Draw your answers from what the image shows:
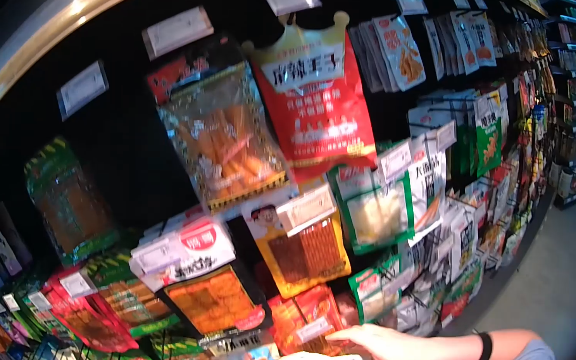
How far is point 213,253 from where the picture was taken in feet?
1.234

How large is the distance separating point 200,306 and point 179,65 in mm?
426

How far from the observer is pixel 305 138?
0.363 metres

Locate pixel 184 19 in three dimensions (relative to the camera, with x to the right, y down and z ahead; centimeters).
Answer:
(-11.6, -18.2, 20.7)

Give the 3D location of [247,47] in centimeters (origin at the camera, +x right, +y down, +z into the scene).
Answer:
(-6.1, -20.8, 32.9)

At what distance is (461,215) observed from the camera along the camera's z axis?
595 mm

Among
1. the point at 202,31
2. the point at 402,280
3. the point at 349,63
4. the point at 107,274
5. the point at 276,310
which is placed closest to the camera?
the point at 202,31

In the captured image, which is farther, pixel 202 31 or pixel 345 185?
pixel 345 185

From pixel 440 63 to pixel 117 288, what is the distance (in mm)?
961

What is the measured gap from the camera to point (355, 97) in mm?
321

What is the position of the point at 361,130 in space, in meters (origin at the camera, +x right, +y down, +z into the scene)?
(0.110, -0.073, 0.340)

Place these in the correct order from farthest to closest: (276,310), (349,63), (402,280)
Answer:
1. (276,310)
2. (402,280)
3. (349,63)

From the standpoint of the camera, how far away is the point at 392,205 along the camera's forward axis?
48.0 centimetres

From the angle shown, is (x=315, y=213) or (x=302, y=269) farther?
(x=302, y=269)

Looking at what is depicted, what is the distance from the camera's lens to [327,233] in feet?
1.580

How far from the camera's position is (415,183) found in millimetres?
469

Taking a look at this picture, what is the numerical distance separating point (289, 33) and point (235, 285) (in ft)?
1.435

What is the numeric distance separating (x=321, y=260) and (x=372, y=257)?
0.538 ft

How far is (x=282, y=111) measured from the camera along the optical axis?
35.6 centimetres

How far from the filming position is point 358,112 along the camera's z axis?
1.085 ft

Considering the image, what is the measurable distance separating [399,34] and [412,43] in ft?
0.109

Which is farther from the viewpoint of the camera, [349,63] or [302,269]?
[302,269]

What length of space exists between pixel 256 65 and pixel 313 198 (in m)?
0.221
